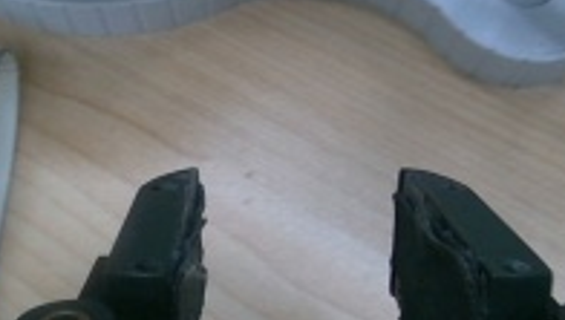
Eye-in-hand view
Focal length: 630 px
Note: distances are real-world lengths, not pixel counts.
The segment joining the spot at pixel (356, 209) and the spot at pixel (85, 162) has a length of 3 in.
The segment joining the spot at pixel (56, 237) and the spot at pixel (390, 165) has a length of 4 in.
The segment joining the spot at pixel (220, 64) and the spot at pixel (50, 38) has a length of 2 in.
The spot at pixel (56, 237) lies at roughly 7 in from the camera.
